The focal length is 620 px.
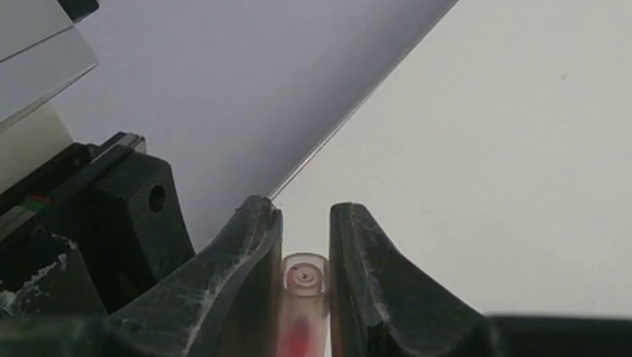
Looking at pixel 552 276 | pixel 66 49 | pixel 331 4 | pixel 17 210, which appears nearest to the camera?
pixel 66 49

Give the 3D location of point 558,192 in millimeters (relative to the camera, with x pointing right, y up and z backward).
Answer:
(173, -9, -441)

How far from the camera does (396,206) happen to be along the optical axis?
524 mm

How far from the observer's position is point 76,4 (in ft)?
0.475

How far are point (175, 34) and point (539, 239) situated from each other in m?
0.395

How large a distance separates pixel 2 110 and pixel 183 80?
0.530 m

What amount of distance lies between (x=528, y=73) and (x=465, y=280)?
0.198m

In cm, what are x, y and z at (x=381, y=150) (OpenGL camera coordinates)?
(6.1, 2.7, -57.8)

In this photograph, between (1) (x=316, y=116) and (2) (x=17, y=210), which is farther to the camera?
(1) (x=316, y=116)

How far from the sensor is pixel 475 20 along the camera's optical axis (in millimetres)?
613

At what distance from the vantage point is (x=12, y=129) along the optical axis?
15.4cm

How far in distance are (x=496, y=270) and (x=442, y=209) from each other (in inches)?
3.04

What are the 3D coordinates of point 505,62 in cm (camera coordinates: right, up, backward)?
(17.1, 10.6, -55.2)

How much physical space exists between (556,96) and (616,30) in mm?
76

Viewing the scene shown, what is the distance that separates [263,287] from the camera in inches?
3.81

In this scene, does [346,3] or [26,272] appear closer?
[26,272]

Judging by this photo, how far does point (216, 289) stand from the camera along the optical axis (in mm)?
92

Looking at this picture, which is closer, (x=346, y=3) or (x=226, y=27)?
(x=226, y=27)

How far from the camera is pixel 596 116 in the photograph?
45.9 centimetres

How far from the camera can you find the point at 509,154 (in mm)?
487

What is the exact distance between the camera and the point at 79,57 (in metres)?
0.132

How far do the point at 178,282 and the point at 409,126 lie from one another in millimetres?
498

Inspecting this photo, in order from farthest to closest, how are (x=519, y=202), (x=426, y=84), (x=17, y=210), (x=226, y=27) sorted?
(x=226, y=27) → (x=426, y=84) → (x=519, y=202) → (x=17, y=210)
